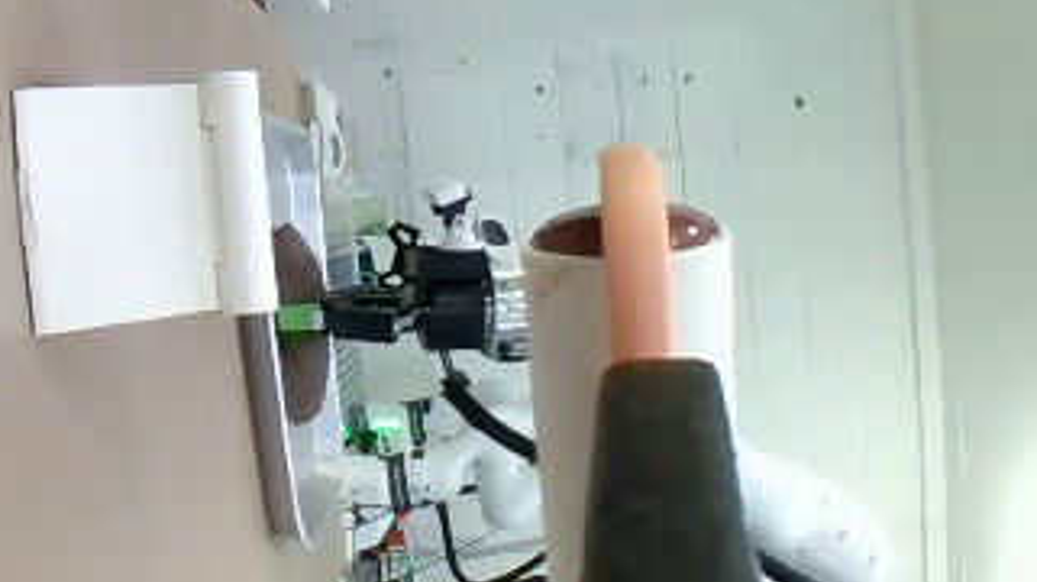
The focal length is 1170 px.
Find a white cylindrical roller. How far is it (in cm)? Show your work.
Pixel: (230, 92)
Edge pixels: (226, 71), (250, 312)
Span in the image = √((250 - 226)² + (312 - 71)²) = 242 px
Actual span ≈ 10.6 cm
Distance = focal length × actual span / span in the image = 1170 × 10.6 / 242 = 51.2 cm
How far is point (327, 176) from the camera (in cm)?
252.2
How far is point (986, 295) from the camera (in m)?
3.570
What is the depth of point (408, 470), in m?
2.488
